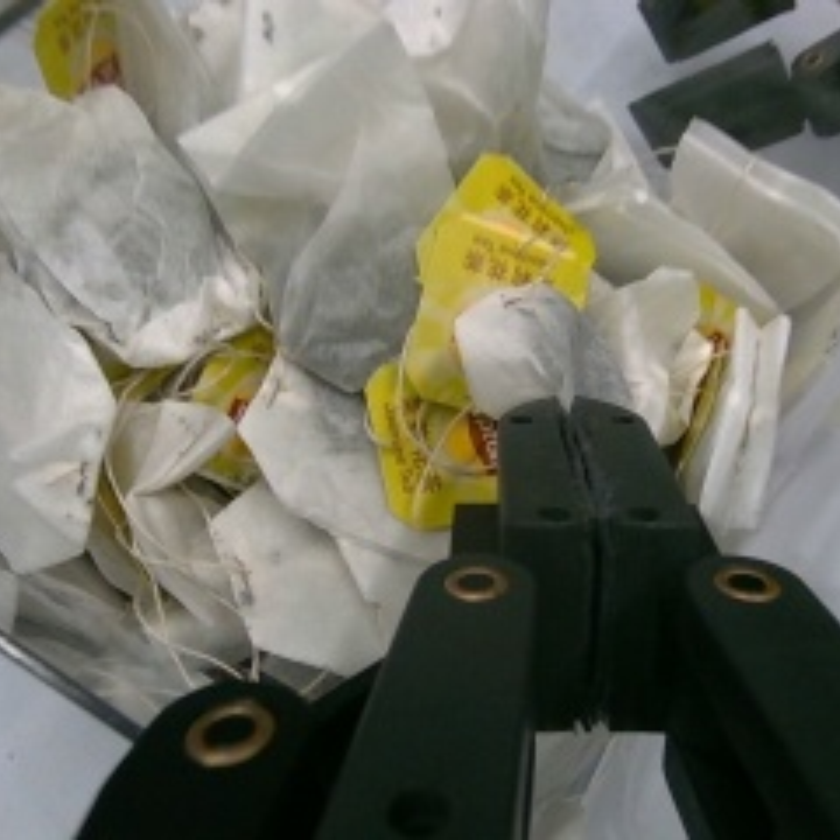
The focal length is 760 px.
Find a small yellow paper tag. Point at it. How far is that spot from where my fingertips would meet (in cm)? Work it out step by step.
Where the fingertips would meet: at (559, 463), depth ≈ 11.2 cm
Small yellow paper tag: at (75, 43), depth ≈ 13.3 cm
Forward = object depth − fingertip depth = 13.3 − 11.2 = 2.1 cm
Right of the fingertips ≈ -8.3 cm
Down from the fingertips ≈ -7.3 cm
Distance = √(forward² + right² + down²) = √(2.1² + (-8.3)² + (-7.3)²) = 11.3 cm
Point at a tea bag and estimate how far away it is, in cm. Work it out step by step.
Position in the image: (19, 404)
Edge pixels: (8, 560), (28, 288)
Apparent size = √((28 − 8)² + (560 − 288)²) = 273 px
Real size ≈ 4.3 cm
Depth = focal length × real size ÷ apparent size = 760 × 4.3 ÷ 273 = 12.0 cm
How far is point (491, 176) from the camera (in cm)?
13.1
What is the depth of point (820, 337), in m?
0.135
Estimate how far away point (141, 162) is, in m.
0.131
